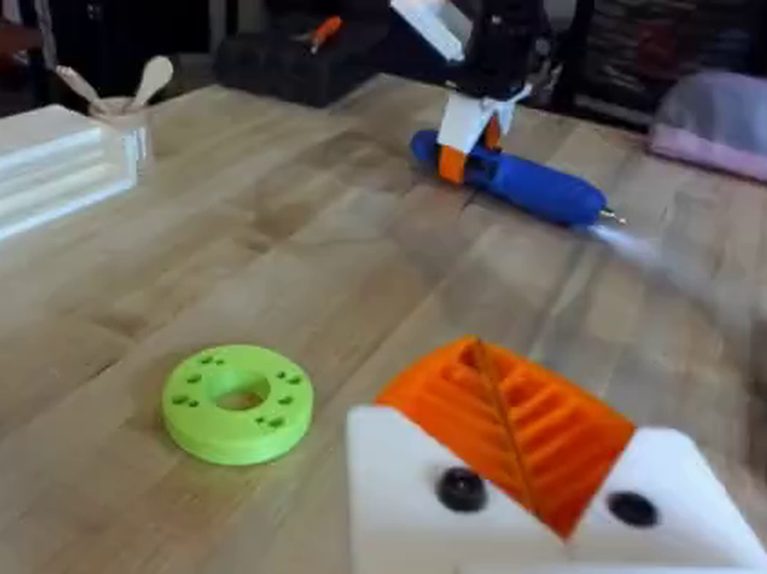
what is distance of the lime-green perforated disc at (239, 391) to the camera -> 0.415 meters.
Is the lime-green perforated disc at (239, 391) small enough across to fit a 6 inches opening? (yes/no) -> Yes.
